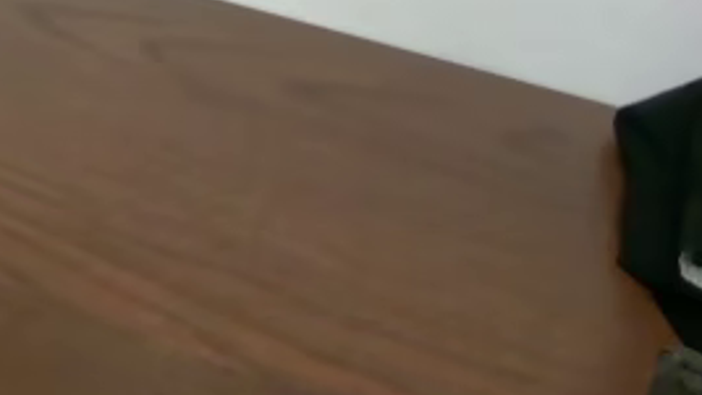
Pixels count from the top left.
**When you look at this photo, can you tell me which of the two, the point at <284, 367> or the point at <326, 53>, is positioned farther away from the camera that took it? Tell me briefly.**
Farther: the point at <326, 53>

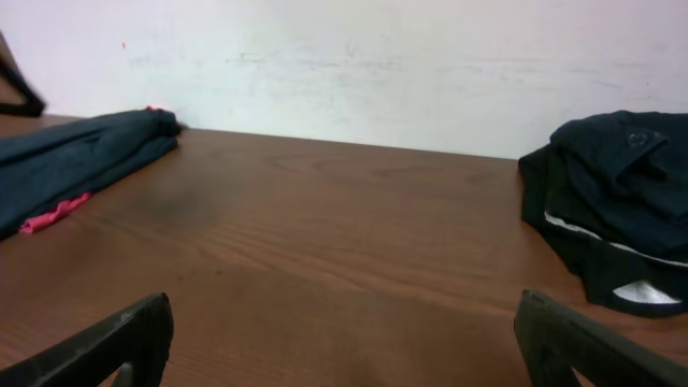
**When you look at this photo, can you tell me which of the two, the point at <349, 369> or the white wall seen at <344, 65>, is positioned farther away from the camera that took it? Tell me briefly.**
Farther: the white wall seen at <344, 65>

